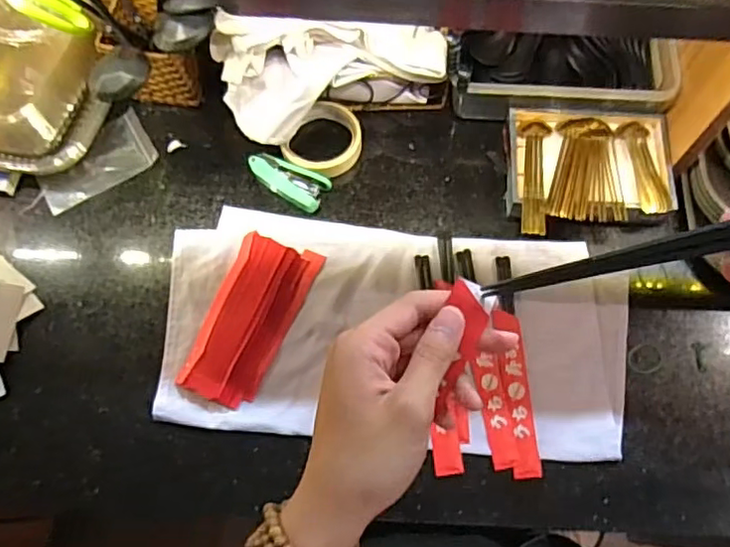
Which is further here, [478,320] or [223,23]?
[223,23]

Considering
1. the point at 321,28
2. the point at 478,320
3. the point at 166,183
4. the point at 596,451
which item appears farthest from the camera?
the point at 166,183

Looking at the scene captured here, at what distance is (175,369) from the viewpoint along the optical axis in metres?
0.61

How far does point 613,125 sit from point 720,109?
0.13m

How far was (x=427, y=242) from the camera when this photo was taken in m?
0.65

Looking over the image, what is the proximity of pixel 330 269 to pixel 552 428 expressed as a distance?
0.894 feet

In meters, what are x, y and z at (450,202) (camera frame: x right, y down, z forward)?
(0.094, -0.079, 0.665)

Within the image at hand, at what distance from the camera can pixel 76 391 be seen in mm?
607

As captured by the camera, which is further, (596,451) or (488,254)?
(488,254)

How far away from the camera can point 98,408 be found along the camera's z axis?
1.963 feet

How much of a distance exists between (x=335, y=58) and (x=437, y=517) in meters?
0.46

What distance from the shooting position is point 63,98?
2.230 ft

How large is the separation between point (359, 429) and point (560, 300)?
0.38 metres

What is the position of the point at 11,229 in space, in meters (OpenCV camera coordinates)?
(-0.377, -0.047, 0.686)

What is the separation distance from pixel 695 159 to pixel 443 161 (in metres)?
0.27

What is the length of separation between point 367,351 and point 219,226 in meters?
0.40

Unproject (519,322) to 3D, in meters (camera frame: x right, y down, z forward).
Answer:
(0.157, 0.049, 0.608)

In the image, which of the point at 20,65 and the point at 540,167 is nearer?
the point at 540,167

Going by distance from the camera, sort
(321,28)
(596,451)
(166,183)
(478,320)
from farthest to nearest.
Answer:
(166,183), (321,28), (596,451), (478,320)

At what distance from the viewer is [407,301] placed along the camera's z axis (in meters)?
0.33

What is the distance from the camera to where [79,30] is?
60.3 cm

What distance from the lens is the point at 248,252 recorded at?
0.64 metres

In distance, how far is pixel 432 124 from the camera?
27.90 inches
